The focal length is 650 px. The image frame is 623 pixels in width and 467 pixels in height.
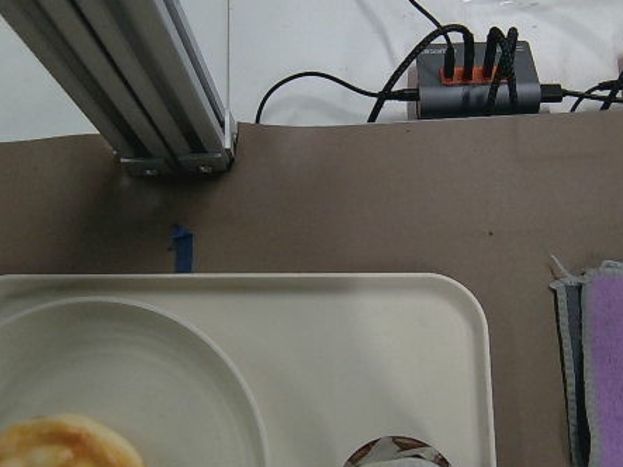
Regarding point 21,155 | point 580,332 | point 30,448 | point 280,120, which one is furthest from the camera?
point 280,120

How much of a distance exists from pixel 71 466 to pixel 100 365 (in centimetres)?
5.8

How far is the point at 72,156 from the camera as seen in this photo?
42.5cm

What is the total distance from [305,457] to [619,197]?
244 mm

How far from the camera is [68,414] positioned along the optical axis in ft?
1.14

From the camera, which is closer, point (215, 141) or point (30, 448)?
point (30, 448)

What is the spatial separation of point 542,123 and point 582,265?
0.10 m

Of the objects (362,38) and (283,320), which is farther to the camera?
(362,38)

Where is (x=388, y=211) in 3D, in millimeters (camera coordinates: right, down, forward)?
(48, -13, 398)

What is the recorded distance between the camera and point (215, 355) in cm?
34.8

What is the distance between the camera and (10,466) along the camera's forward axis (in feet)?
1.10

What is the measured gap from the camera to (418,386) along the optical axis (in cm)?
36.1

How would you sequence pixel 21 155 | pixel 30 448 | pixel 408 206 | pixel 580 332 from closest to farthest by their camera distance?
1. pixel 30 448
2. pixel 580 332
3. pixel 408 206
4. pixel 21 155

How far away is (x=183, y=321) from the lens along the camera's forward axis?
354mm

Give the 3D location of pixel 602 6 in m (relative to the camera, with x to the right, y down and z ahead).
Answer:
(0.253, -0.198, 0.554)

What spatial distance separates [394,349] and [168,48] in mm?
199

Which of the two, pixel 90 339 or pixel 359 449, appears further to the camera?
pixel 90 339

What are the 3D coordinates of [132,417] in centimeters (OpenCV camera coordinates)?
(-9.8, 10.1, 36.2)

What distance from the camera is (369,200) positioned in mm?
401

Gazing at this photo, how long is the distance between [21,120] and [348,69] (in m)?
0.27

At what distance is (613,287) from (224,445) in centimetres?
23.6

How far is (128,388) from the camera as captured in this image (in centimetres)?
36.7

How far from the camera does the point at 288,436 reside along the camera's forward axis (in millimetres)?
358
